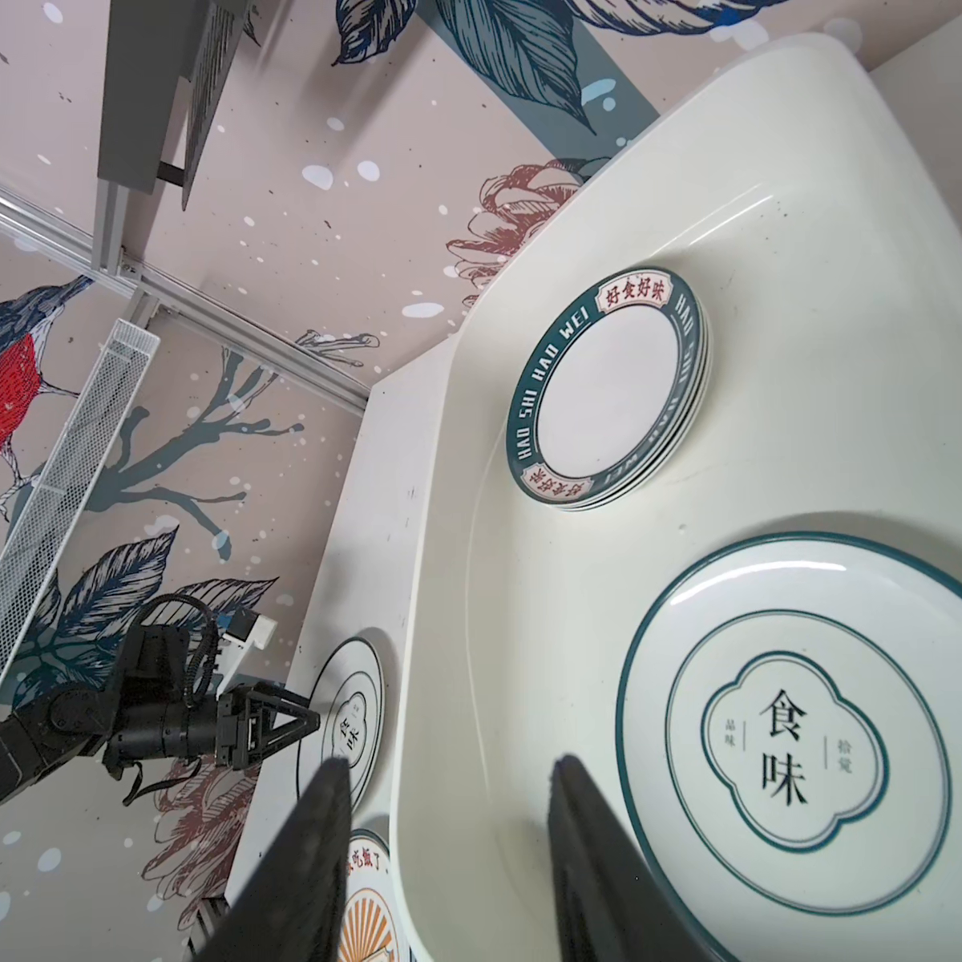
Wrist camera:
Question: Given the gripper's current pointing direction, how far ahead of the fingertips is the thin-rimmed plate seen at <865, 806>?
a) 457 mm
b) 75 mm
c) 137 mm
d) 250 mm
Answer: b

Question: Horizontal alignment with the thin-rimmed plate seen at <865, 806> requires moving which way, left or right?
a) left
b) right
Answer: b

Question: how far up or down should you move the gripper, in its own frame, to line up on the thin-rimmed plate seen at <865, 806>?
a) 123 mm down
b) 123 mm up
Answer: a

